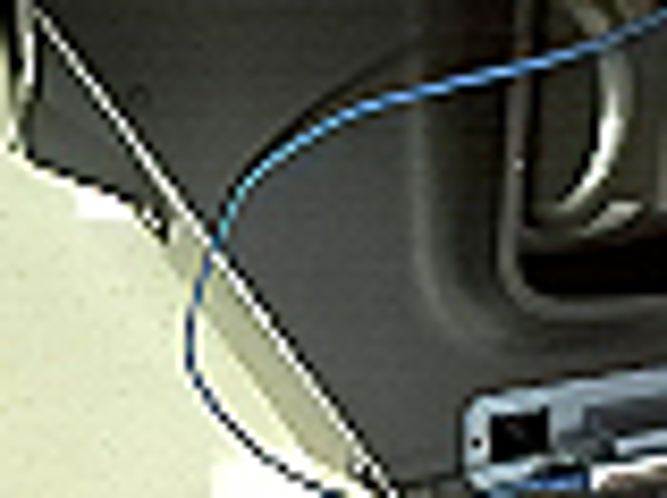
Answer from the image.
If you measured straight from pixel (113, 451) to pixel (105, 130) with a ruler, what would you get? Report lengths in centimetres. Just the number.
45.1

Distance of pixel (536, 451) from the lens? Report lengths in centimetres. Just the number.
45.1

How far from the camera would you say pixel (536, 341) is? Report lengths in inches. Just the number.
17.4

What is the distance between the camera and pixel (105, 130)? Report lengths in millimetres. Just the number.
358

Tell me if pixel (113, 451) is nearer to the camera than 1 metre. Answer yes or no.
yes

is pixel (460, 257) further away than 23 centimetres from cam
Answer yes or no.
yes

